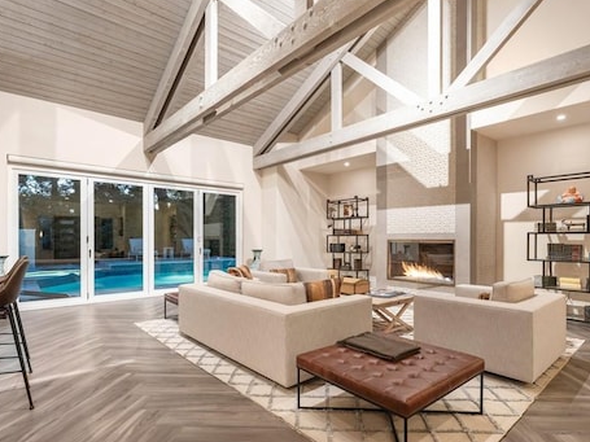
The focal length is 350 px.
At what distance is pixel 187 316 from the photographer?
374 cm

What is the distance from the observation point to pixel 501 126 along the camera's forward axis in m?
4.82

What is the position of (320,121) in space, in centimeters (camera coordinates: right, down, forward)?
(60, -216, 773)

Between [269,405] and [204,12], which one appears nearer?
[269,405]

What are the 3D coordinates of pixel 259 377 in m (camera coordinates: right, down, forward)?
(-0.27, 1.24, 2.70)

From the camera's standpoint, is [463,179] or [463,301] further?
[463,179]

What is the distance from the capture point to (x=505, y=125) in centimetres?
478

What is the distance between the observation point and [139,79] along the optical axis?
5.72 m

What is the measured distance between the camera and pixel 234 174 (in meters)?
7.49

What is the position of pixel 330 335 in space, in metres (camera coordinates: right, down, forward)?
(0.28, 0.91, 2.68)

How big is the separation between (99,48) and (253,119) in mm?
2714

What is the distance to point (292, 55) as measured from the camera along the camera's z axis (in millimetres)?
2884

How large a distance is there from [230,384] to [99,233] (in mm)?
4487

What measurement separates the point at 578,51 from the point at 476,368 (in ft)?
9.24

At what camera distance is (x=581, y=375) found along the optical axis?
8.30ft

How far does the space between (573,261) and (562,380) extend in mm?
2521

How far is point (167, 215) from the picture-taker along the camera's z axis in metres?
6.81

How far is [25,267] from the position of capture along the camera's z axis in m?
2.44

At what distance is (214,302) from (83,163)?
3.95 metres

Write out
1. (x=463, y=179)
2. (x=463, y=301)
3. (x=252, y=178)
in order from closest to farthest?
1. (x=463, y=301)
2. (x=463, y=179)
3. (x=252, y=178)

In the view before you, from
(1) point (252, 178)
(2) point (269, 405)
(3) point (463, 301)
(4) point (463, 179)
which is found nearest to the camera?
(2) point (269, 405)

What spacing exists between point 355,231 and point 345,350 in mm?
5324

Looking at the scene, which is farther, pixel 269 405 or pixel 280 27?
pixel 280 27
